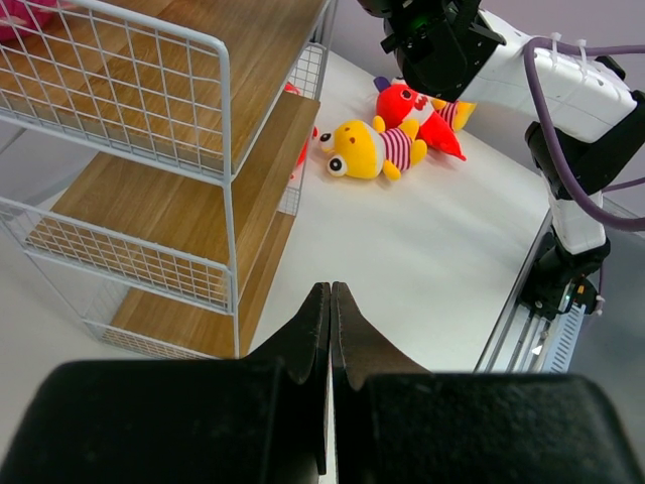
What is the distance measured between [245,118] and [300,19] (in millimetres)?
124

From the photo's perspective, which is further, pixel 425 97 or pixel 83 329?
pixel 425 97

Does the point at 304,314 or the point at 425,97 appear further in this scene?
the point at 425,97

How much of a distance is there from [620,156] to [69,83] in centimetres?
49.2

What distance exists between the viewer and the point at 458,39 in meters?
0.287

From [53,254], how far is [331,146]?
0.521m

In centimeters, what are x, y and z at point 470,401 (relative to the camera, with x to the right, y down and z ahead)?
(1.1, 1.3, 3.1)

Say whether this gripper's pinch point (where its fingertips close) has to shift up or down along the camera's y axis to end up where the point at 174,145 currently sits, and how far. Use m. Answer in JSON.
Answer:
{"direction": "up", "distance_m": 0.068}

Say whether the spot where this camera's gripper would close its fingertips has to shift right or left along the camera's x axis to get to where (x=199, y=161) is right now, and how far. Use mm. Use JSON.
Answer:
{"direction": "left", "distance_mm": 67}

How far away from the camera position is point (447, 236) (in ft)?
2.462

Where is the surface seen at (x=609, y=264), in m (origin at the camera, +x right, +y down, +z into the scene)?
(0.573, 0.045, 0.792)

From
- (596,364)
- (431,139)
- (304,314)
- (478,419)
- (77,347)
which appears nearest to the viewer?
(478,419)

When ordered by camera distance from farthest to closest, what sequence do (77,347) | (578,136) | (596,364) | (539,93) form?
(596,364) → (77,347) → (578,136) → (539,93)

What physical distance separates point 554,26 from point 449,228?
1.412 ft

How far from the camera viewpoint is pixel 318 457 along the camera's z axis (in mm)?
73

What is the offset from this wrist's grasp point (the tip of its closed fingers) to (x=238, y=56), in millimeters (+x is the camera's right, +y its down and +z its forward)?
(-58, -138, 102)

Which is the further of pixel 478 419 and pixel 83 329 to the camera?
pixel 83 329

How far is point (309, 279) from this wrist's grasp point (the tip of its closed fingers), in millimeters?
498

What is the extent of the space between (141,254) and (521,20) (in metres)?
0.826

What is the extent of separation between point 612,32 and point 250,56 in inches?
29.65

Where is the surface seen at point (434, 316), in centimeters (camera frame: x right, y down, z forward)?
(17.7, 12.1, 65.0)

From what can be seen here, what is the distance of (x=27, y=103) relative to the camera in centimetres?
19.9

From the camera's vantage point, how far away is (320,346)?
8.6cm

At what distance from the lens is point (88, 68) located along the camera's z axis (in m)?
0.218

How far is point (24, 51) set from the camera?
19.1 cm

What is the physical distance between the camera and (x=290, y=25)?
283 mm

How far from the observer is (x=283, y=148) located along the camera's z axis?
0.443 metres
